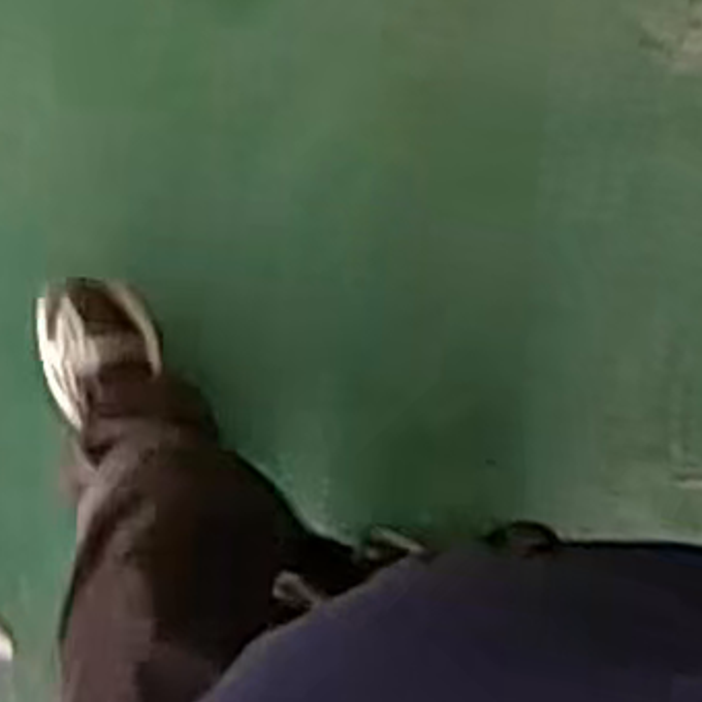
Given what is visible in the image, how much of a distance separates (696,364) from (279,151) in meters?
0.455

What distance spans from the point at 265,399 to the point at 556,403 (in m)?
0.287

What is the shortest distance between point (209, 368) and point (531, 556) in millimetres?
1061

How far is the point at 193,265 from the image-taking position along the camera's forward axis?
5.264 feet

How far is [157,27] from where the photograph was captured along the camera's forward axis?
158.7 centimetres

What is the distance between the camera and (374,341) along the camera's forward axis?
1582mm

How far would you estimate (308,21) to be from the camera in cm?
157.8

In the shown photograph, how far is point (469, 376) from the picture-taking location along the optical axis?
1594 millimetres

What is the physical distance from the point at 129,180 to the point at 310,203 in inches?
7.39

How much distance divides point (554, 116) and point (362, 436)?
1.202ft

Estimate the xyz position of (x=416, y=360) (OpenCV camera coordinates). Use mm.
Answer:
(63, 9, 1589)

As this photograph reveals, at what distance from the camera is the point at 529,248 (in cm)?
159.5

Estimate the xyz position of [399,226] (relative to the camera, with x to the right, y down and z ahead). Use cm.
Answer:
(4.7, -12.5, 159.3)

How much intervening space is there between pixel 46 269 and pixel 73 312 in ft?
0.444

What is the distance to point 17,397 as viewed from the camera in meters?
1.602

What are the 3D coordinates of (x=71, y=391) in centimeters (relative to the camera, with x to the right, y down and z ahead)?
(-26.2, 3.8, 146.5)

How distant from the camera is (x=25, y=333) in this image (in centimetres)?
159.7

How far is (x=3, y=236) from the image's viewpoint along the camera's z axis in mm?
1598
